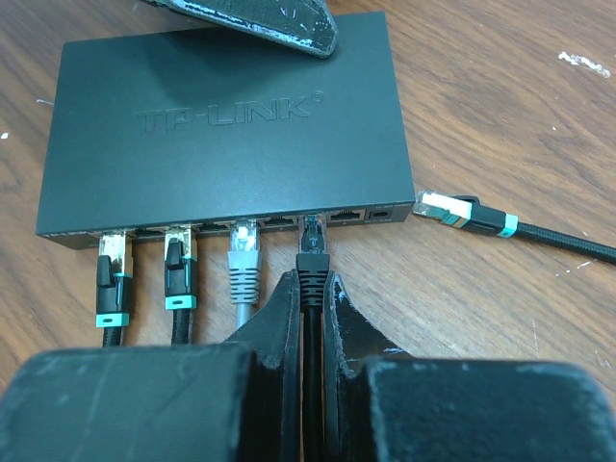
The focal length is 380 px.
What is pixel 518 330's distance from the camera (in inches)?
6.28

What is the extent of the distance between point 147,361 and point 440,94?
19.8 centimetres

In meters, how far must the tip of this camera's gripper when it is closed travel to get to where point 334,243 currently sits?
0.031

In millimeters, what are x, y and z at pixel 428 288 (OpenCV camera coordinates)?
(50, 23, 166)

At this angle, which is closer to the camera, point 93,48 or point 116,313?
point 116,313

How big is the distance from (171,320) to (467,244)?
0.448ft

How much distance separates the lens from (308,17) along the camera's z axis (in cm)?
16.0

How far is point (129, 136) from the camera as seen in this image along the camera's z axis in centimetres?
16.6

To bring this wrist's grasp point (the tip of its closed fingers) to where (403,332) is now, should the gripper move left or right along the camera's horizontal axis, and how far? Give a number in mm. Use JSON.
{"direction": "right", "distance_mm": 39}

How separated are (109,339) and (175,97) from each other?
110 mm

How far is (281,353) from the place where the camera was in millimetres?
74

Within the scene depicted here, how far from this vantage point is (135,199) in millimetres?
158

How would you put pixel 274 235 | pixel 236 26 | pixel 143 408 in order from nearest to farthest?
pixel 143 408, pixel 236 26, pixel 274 235

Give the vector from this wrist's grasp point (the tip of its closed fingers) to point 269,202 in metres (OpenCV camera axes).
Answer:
(-0.017, -0.032, 0.005)

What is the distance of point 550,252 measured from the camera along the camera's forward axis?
168 millimetres

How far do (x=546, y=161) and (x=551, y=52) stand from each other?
6.6cm

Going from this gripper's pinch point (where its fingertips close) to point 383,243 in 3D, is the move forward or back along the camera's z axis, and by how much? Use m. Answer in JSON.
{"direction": "forward", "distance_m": 0.024}

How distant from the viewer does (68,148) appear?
16.6 cm

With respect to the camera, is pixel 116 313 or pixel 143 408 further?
pixel 116 313

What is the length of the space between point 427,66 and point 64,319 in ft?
0.713

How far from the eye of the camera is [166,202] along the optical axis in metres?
0.157

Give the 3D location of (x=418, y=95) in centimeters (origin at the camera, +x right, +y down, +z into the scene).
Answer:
(5.3, -7.3, 19.5)

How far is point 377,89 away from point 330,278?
0.291 feet

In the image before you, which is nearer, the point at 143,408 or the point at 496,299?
the point at 143,408

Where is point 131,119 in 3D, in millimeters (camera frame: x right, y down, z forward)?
(-83, -53, 168)

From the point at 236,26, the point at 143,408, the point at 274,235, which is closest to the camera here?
the point at 143,408

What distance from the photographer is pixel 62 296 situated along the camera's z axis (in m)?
0.172
